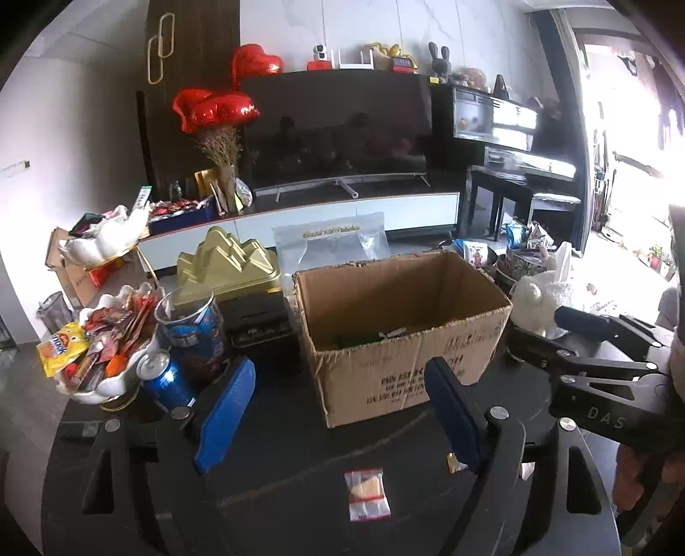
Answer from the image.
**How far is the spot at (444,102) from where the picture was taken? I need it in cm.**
129.0cm

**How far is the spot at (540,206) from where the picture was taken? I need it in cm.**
131.8cm

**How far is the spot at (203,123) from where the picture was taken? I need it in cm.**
96.6cm

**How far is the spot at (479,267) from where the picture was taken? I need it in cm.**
50.8cm

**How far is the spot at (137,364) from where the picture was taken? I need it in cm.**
26.5cm

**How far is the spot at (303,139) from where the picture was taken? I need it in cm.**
135.0cm

